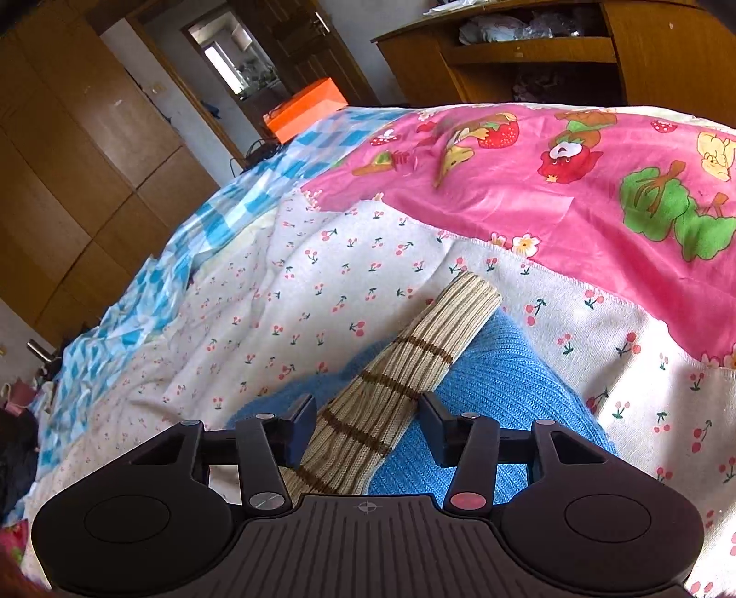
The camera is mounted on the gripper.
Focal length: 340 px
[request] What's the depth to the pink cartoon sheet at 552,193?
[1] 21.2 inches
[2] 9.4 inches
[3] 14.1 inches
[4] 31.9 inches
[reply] 2
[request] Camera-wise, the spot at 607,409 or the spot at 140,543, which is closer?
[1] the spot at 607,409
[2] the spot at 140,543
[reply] 2
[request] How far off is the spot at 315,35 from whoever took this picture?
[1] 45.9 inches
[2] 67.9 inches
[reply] 2
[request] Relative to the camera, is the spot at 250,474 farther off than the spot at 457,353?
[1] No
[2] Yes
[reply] 1
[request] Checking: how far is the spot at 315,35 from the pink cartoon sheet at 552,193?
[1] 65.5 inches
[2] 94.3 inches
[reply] 2
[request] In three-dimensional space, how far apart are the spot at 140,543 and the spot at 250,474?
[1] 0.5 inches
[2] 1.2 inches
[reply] 2
